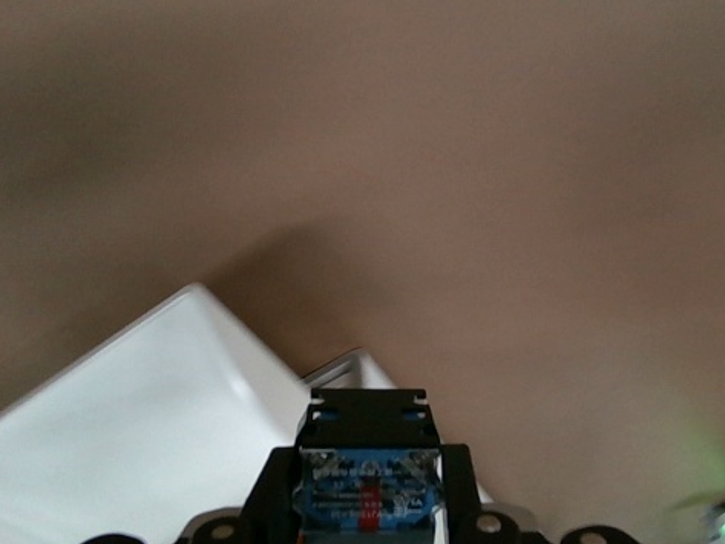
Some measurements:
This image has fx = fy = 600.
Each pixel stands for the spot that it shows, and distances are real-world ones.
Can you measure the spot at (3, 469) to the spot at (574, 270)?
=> approx. 16.6 inches
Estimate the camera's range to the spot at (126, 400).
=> approx. 15.3 inches
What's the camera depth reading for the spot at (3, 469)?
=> approx. 16.2 inches
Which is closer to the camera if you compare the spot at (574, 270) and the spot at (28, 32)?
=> the spot at (28, 32)
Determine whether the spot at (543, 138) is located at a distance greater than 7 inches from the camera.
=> yes
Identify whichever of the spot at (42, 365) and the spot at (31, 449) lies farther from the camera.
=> the spot at (42, 365)
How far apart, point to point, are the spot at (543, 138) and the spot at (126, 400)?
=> approx. 12.6 inches
